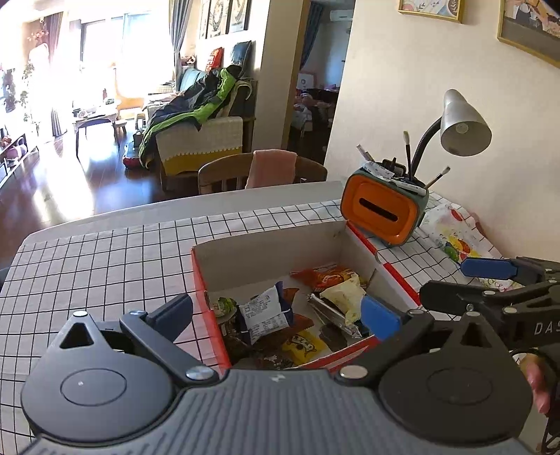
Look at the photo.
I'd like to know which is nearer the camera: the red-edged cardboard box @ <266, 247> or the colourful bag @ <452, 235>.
The red-edged cardboard box
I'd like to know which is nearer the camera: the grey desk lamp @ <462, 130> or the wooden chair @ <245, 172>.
The grey desk lamp
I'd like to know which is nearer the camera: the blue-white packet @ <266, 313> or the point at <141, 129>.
The blue-white packet @ <266, 313>
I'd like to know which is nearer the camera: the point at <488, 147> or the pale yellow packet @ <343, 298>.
The pale yellow packet @ <343, 298>
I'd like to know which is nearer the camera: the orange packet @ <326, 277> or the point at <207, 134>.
The orange packet @ <326, 277>
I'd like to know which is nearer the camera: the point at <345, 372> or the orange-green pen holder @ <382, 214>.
The point at <345, 372>
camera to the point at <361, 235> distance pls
42.8 cm
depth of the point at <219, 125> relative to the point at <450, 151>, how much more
127.8 cm
